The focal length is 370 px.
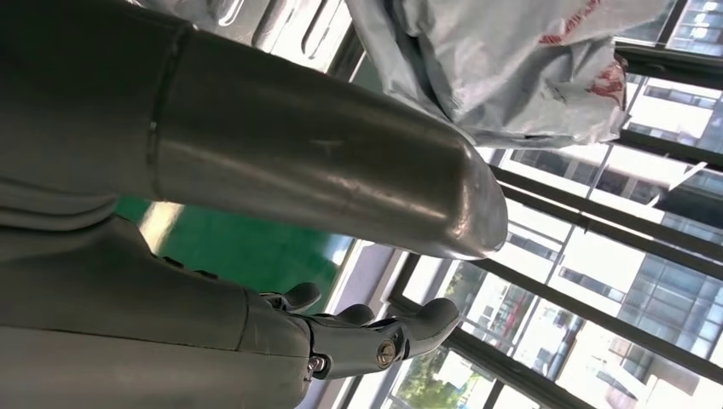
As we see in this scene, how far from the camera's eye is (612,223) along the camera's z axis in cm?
225.4

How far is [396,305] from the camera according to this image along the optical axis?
2555 millimetres

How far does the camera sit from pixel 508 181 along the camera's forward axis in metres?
2.52
